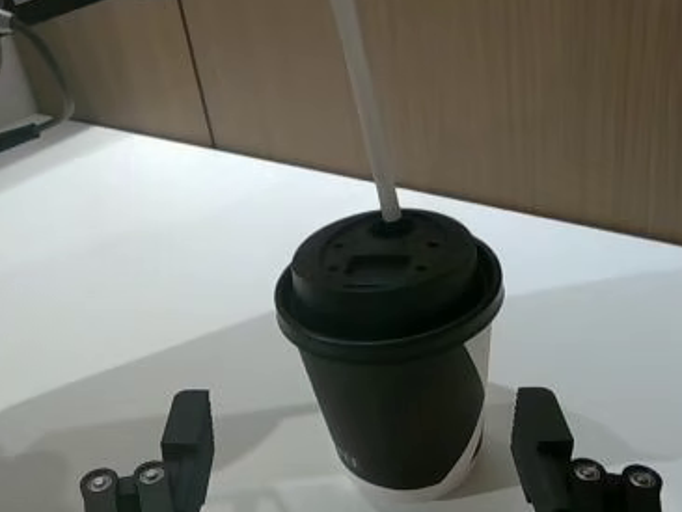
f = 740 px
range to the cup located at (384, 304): 25.6 centimeters
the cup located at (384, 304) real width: 6.9 centimeters
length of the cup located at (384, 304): 11.2 centimeters
